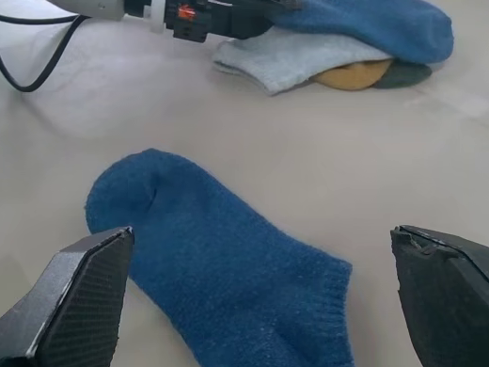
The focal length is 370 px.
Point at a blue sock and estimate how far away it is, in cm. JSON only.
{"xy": [400, 24], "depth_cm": 31.0}
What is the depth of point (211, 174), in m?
0.252
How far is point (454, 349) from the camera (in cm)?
7.0
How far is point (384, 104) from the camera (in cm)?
30.4
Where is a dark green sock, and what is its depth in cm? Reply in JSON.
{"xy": [402, 74], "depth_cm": 32.2}
